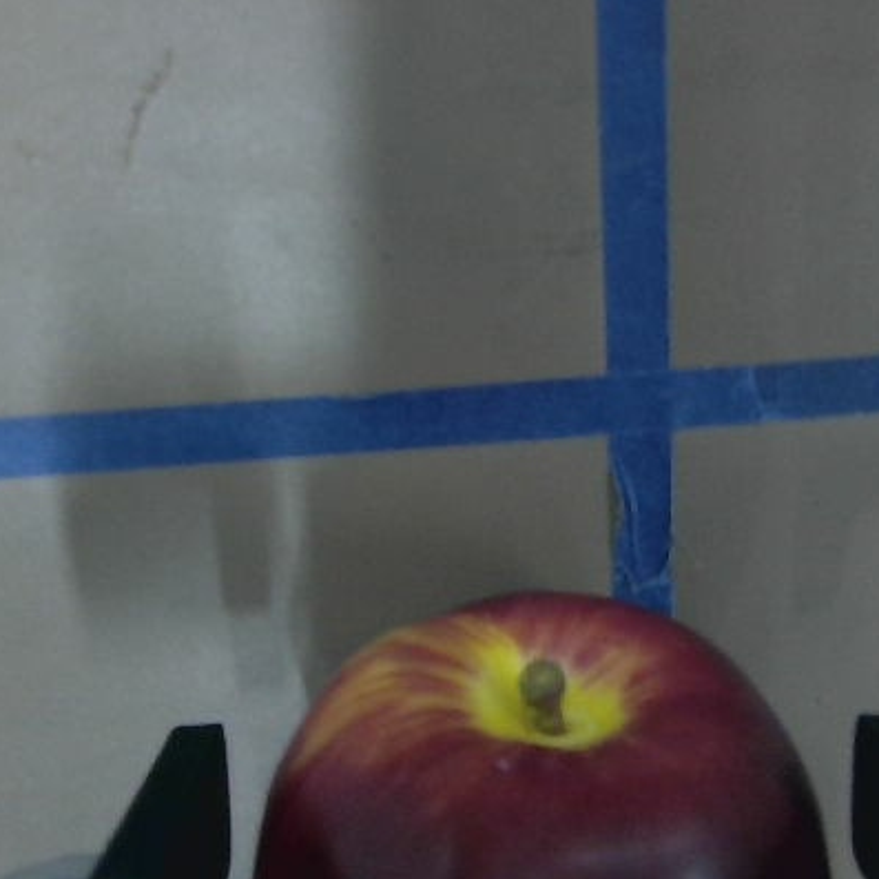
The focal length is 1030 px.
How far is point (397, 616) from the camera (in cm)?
16.7
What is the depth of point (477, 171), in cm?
14.7
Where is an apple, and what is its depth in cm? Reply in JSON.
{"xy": [528, 745], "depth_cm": 14.2}
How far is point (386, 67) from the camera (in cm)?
14.2
